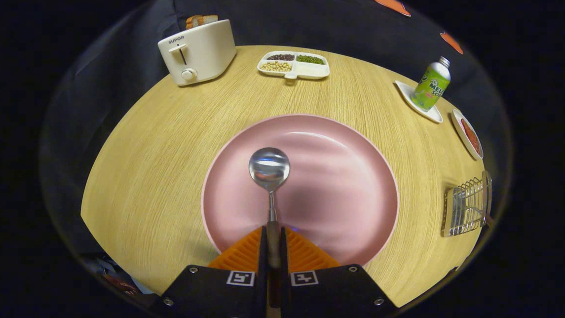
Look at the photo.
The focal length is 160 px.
Straight-line distance, the metal spoon at (270, 169) to the pink plate at (350, 177) (mm)? Use a full sentence.
Answer: The distance separating the metal spoon at (270, 169) and the pink plate at (350, 177) is roughly 95 millimetres.
Roughly how far is the spot at (304, 138) from the table at (152, 177) in the actual scene (mm)? Use a full sentence.
Answer: distance from the spot at (304, 138) to the table at (152, 177) is roughly 230 millimetres
Report the point-to-point distance between the spot at (284, 192) and the spot at (156, 148). Use mm. Use a full sentence.
Answer: The vector from the spot at (284, 192) to the spot at (156, 148) has a length of 223 millimetres.
